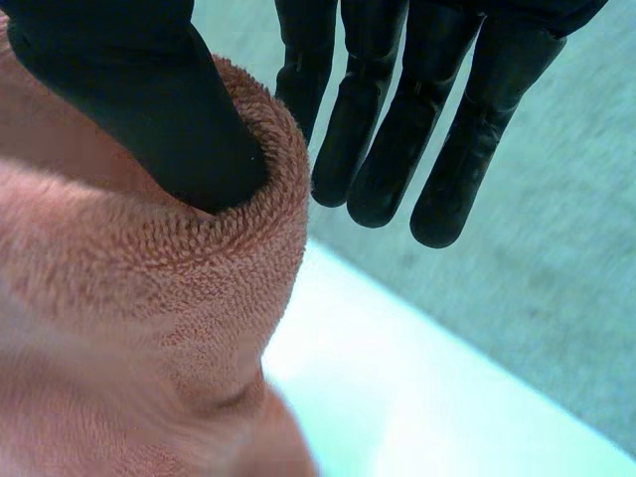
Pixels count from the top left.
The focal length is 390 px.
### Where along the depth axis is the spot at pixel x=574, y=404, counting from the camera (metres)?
0.584 m

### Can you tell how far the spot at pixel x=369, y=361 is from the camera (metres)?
0.496 m

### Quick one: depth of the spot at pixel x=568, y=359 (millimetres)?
579 mm

